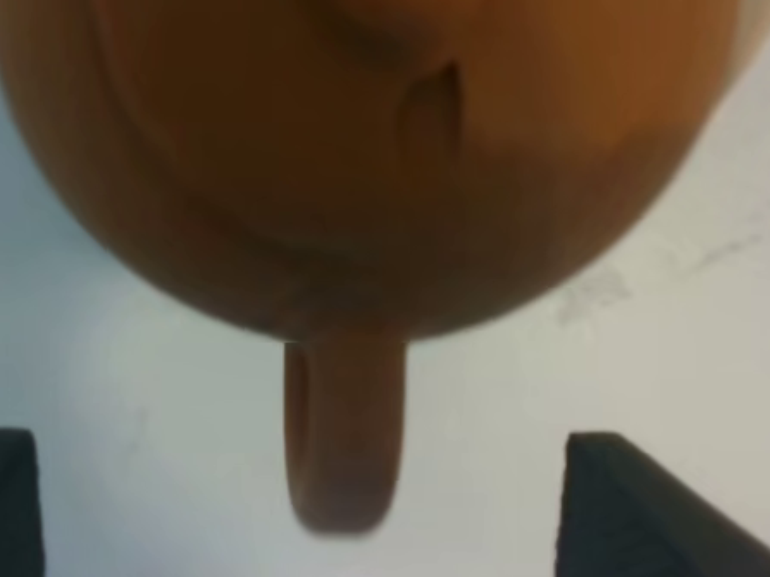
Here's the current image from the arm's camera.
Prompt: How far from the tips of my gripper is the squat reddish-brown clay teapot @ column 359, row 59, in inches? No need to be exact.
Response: 2 in.

